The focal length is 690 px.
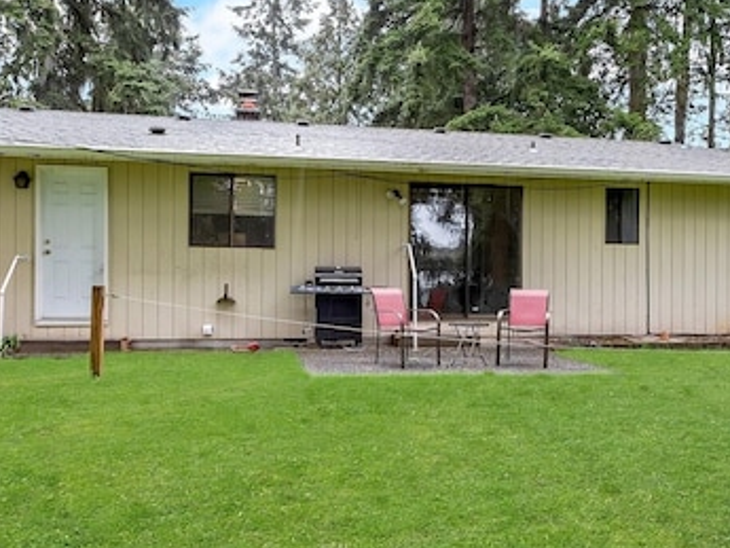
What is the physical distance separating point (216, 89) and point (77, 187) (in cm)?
1758

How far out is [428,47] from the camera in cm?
1602

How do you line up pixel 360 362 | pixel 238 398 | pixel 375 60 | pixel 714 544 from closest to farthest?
1. pixel 714 544
2. pixel 238 398
3. pixel 360 362
4. pixel 375 60

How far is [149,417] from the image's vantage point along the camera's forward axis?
14.6 ft

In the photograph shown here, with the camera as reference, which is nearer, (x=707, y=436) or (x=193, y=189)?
(x=707, y=436)

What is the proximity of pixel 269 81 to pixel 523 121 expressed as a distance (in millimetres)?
14245

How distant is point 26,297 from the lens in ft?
25.4

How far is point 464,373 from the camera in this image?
6.11m

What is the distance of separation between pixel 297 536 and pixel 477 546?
2.30ft

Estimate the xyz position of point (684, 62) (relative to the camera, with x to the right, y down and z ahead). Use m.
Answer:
(7.81, -5.16, 16.56)

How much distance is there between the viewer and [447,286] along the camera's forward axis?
8393 mm

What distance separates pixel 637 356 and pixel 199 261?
5.02 metres

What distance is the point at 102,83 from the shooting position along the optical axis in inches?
690

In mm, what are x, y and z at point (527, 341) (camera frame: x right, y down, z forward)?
(1931, 803, 8000)

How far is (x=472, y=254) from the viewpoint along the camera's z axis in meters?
8.41

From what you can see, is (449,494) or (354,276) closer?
(449,494)

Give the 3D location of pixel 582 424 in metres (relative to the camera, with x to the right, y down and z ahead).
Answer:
(1.40, 0.96, 4.30)

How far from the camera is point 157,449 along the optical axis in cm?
377

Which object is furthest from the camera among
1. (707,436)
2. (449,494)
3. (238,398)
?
(238,398)

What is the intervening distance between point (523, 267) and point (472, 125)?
8.21 m

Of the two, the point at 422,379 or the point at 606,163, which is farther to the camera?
the point at 606,163

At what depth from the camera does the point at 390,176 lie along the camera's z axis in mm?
8227

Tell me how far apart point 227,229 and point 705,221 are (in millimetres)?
6008
